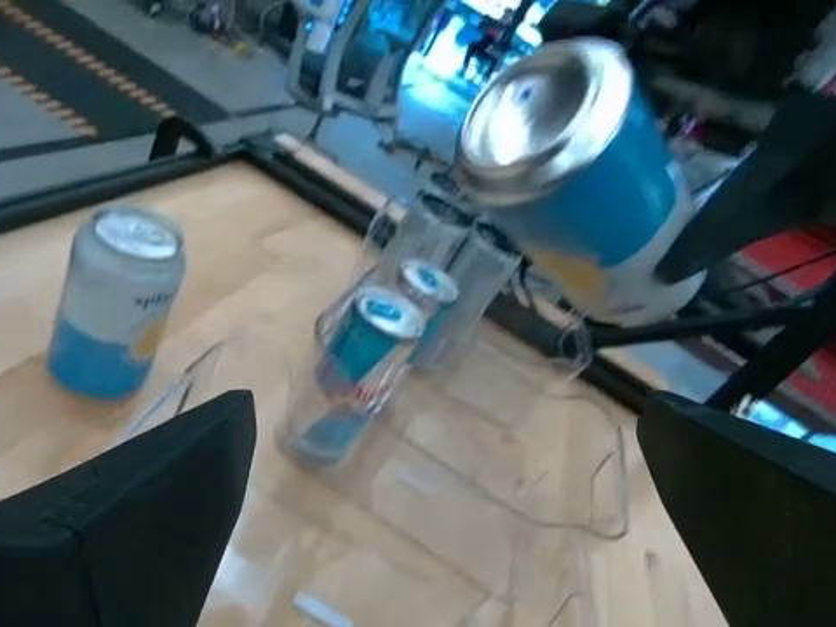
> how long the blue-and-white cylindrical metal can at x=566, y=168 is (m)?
0.116
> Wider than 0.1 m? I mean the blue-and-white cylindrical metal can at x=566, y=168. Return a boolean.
false
